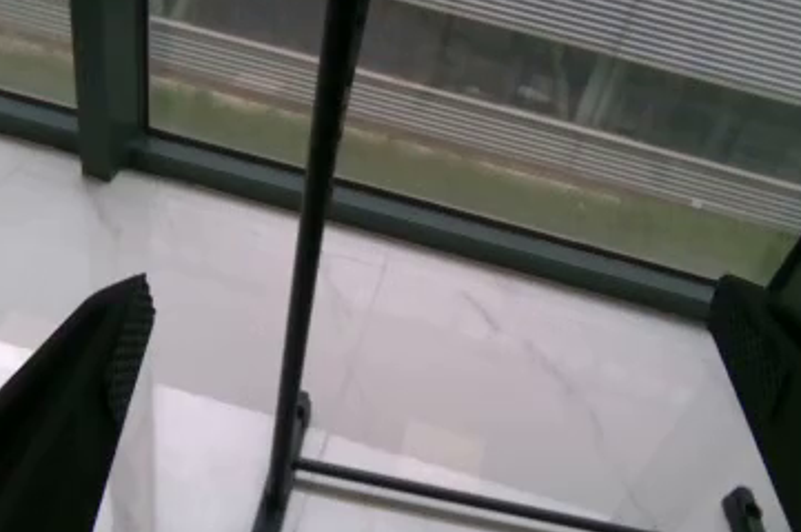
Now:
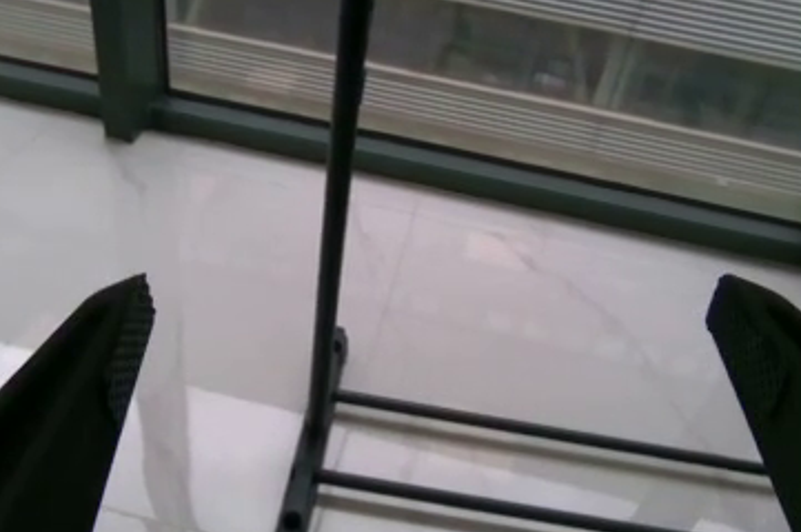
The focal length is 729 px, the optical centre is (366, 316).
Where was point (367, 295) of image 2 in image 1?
[332, 355]
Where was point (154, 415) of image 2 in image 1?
[121, 479]
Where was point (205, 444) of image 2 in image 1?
[168, 508]
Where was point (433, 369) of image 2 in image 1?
[393, 433]
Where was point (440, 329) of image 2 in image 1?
[403, 389]
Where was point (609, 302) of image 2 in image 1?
[568, 363]
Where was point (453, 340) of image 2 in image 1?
[415, 402]
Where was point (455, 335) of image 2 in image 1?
[417, 397]
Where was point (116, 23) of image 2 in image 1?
[97, 61]
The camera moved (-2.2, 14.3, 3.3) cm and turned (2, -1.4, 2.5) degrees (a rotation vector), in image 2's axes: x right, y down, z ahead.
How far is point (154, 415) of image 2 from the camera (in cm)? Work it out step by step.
Same point in image 1: (121, 479)
Lens distortion: small
Corrected for the turn = (121, 479) rotated by (-2, 1.4, -2.5) degrees = (147, 515)
Parallax in y = 515 - 415 = 100 px
Pixels from centre = 515 - 316 = 199 px
Depth = (focal length * move down - pixels from centre * move ahead) / parallax = (729 * 14.3 - 199 * 3.3) / 100 = (10424.7 - 656.7) / 100 = 9768 / 100 = 97.7 cm
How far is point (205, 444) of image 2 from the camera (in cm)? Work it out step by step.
Same point in image 1: (168, 508)
Lens distortion: small
Corrected for the turn = (168, 508) rotated by (-2, 1.4, -2.5) degrees = (194, 542)
Parallax in y = 542 - 444 = 98 px
Pixels from centre = 542 - 316 = 226 px
Depth = (focal length * move down - pixels from centre * move ahead) / parallax = (729 * 14.3 - 226 * 3.3) / 98 = (10424.7 - 745.8) / 98 = 9678.9 / 98 = 98.8 cm
